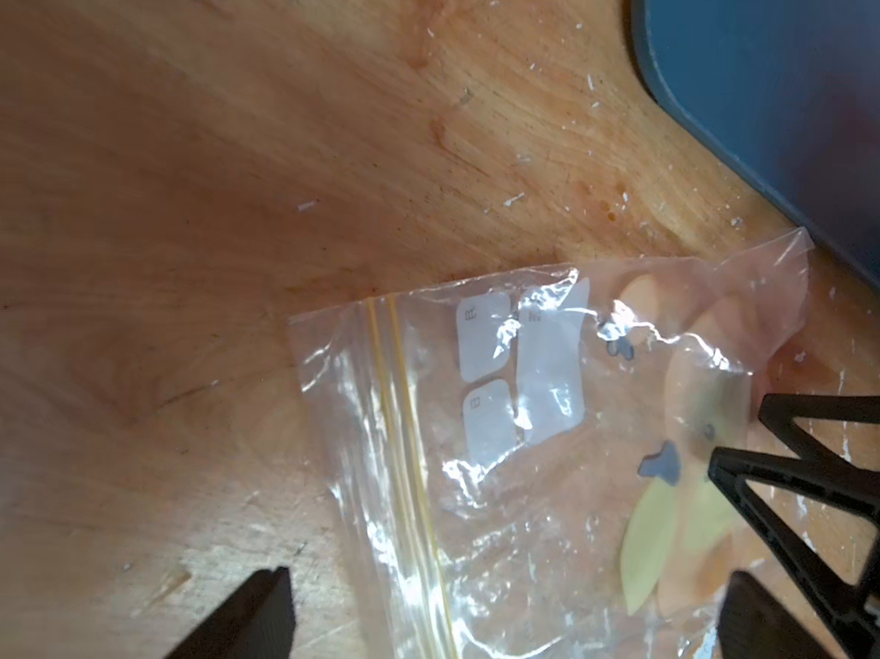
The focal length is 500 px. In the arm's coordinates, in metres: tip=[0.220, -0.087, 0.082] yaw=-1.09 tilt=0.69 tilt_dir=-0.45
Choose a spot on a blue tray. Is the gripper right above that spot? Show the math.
Blue tray: pixel (834, 65)
Where the gripper would land: (387, 477)
Error right in the image ≈ 0.234 m
Error up in the image ≈ 0.154 m
Image right, in the arm's axes = (cos(yaw), sin(yaw)) = (cos(-1.09), sin(-1.09)) = (0.462, -0.887)
Image up, in the arm's axes = (-sin(yaw), cos(yaw)) = (0.887, 0.462)
Move = error right · image right + error up · image up = 0.234 · (0.462, -0.887) + 0.154 · (0.887, 0.462) = (0.245, -0.136) m
Goal = tip + move = (0.220, -0.087) + (0.245, -0.136) = (0.465, -0.223) m
Distance to move = √(0.245² + (-0.136)²) = 0.280 m
Lined up (within 0.02 m)? 0.280 ≥ 0.02, so no
